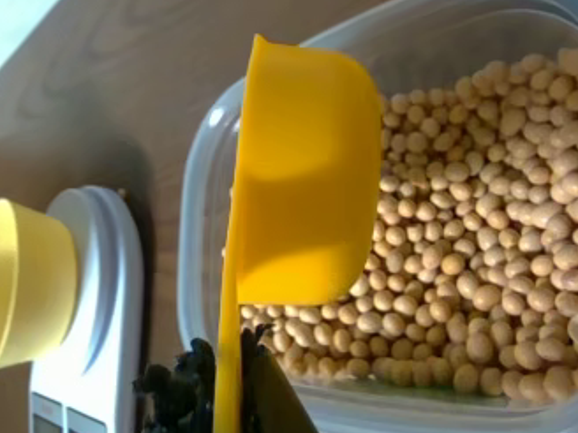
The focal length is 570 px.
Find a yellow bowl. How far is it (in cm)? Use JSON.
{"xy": [25, 257], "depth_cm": 35.9}
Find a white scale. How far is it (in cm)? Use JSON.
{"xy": [80, 398], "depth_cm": 39.4}
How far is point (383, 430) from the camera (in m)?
0.142
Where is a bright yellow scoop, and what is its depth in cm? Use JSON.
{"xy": [307, 168], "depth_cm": 11.5}
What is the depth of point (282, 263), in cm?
11.6
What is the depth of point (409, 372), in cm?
16.4
